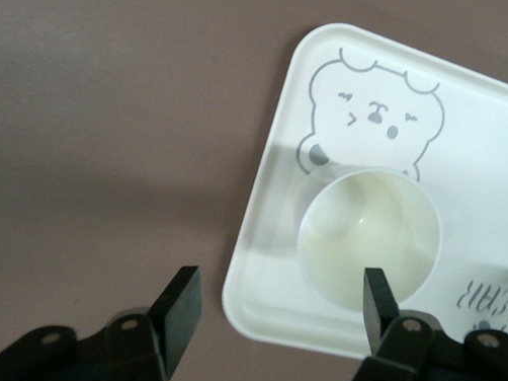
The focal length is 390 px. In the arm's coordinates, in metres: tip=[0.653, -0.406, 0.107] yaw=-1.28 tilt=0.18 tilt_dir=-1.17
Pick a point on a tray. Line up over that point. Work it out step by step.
Tray: at (504, 176)
Going straight down, the gripper lands at: (263, 232)
Gap right in the image ≈ 0.182 m
Gap up in the image ≈ 0.030 m
Image right, in the arm's axes = (cos(yaw), sin(yaw)) = (cos(-1.28), sin(-1.28)) = (0.287, -0.958)
Image up, in the arm's axes = (-sin(yaw), cos(yaw)) = (0.958, 0.287)
Move = gap right · image right + gap up · image up = 0.182 · (0.287, -0.958) + 0.030 · (0.958, 0.287) = (0.081, -0.166) m
New position = tip + move = (0.653, -0.406) + (0.081, -0.166) = (0.734, -0.572) m
Distance to move = √(0.081² + (-0.166)²) = 0.185 m
Lined up already (within 0.02 m)? 0.185 ≥ 0.02, so no
